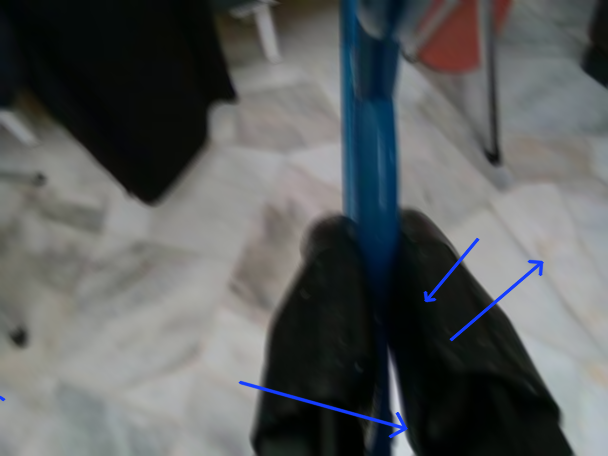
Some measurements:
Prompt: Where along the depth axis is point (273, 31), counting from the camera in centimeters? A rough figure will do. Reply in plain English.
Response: About 107 cm.

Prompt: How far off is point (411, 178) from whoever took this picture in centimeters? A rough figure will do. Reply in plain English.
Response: 87 cm from the camera.

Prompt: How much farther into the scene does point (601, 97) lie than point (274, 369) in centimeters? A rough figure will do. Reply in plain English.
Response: Something like 86 cm.

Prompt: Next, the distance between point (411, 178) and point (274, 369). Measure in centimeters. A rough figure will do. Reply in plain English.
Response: About 86 cm.

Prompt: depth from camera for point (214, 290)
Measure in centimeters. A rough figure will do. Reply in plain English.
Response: About 79 cm.

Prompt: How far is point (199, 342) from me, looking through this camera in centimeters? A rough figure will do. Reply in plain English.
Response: Roughly 74 cm.

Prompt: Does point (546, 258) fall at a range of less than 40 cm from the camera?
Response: no

